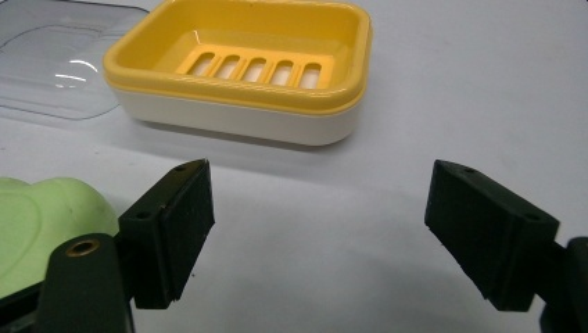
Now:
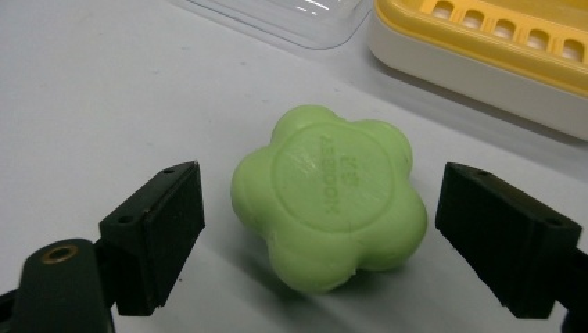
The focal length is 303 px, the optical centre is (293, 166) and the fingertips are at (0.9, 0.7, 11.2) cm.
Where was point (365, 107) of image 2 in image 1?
[121, 163]
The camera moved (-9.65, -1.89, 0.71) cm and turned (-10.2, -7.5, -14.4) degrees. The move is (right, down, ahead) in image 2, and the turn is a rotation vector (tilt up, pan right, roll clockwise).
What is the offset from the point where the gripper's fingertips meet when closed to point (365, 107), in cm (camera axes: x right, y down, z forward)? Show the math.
Match in image 1: (121, 163)
Lens distortion: small
Without the rotation = (121, 163) rotated by (10.2, 7.5, 14.4) degrees = (178, 74)
Shift in x = 178 - 365 = -187 px
Pixels from centre = 178 - 293 = -115 px
Depth = (focal length × move right - pixels from centre × move ahead) / shift = (303 × (-9.65) - (-115) × 0.71) / (-187) = (-2923.95 - (-81.65)) / (-187) = -2842.3 / (-187) = 15.2 cm
Right of the camera = (x - centre x) × depth / focal length = (365 - 293) × 15.2 / 303 = 3.6 cm
Down from the camera = (y - centre y) × depth / focal length = (107 - 166) × 15.2 / 303 = -3.0 cm
Offset = (right, down, depth) - fingertips = (3.6, -3.0, 15.2) - (0.9, 0.7, 11.2) = (2.7, -3.7, 4.0) cm
Between the fingers? no
